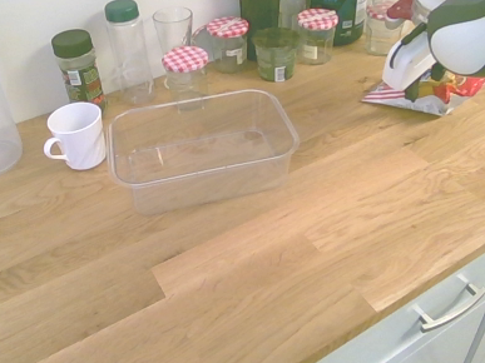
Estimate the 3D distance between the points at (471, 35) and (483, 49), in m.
0.02
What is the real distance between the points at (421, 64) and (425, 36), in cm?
4.3
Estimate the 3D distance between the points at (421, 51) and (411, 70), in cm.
3.1
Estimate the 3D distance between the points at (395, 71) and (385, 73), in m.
0.02
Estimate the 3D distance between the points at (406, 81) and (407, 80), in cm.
0.3
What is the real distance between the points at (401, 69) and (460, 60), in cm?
15.3
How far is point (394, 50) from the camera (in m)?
0.69
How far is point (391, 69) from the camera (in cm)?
70.1
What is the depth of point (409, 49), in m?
0.68
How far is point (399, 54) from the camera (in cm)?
67.4
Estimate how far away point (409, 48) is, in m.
0.68
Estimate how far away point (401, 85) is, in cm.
71.1
